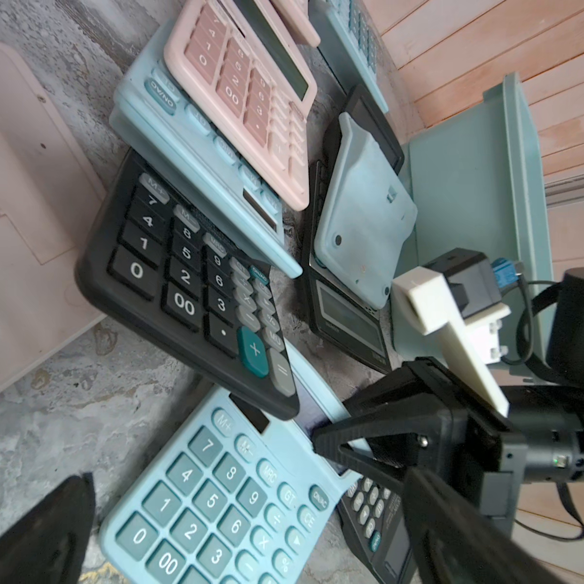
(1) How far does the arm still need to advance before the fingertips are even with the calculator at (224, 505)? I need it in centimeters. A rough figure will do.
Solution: 5 centimeters.
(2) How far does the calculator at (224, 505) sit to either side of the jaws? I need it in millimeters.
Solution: 13 millimeters to the left.
